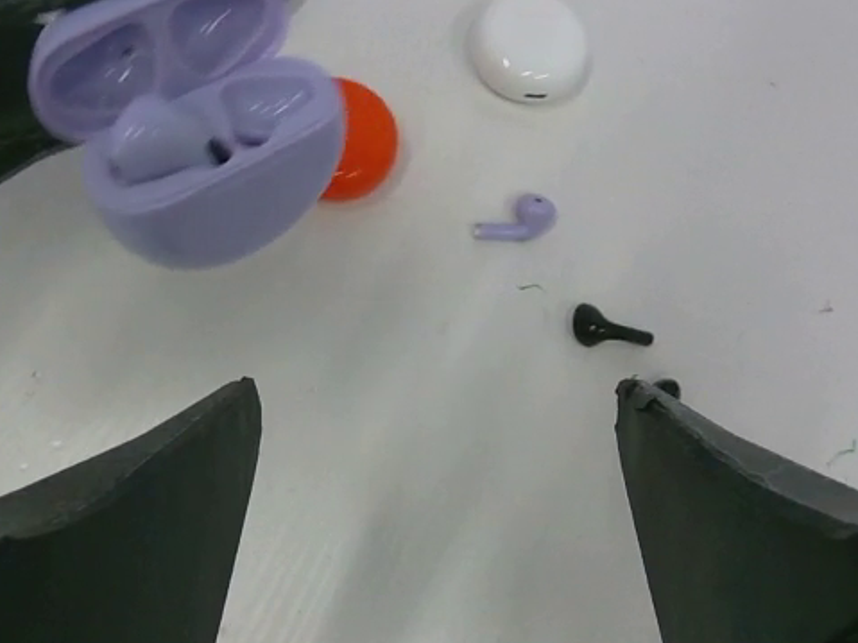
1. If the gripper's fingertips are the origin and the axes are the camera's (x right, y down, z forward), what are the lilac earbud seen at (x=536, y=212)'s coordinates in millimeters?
[36, -56, 118]
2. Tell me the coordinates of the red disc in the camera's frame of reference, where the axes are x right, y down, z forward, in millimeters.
[-27, -67, 258]
